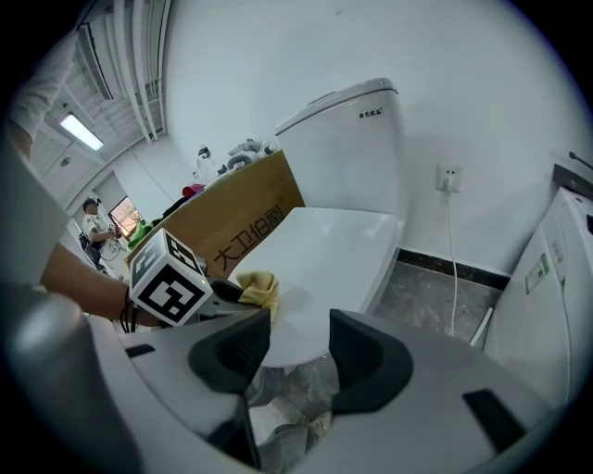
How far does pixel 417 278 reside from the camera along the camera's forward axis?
0.54 metres

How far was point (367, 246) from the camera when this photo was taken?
0.27 metres

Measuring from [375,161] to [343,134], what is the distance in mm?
99

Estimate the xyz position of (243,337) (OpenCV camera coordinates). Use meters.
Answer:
(-0.030, 0.054, 0.065)

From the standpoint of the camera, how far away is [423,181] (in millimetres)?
365

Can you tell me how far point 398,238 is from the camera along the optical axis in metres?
0.30

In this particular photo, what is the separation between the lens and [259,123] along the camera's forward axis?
2.128 ft

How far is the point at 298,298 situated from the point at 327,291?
5.9 cm

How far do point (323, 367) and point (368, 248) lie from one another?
1.757 ft

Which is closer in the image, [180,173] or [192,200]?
[192,200]

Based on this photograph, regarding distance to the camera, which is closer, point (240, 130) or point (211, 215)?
point (211, 215)

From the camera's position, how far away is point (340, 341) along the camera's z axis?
78 mm

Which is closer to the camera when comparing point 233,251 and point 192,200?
point 192,200

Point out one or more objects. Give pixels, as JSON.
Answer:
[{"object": "wall socket", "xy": [449, 176]}]

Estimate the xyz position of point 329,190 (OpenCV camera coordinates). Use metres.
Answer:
(0.098, -0.156, 0.421)

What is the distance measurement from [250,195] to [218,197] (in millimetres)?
124

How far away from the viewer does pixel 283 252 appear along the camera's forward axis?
383mm

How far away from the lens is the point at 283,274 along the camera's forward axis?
32.7 cm
